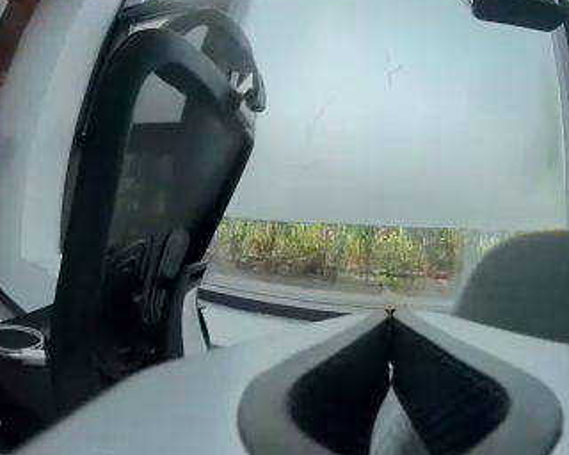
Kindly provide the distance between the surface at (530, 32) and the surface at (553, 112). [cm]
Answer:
Roughly 42.3 centimetres in a straight line.
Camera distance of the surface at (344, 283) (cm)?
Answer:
110.2 centimetres from the camera.
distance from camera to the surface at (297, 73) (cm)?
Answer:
It's roughly 108.5 centimetres from the lens.
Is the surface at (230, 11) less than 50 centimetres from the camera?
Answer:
nope
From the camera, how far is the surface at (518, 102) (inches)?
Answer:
Around 28.3 inches.
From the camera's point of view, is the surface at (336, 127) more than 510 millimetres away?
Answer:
yep
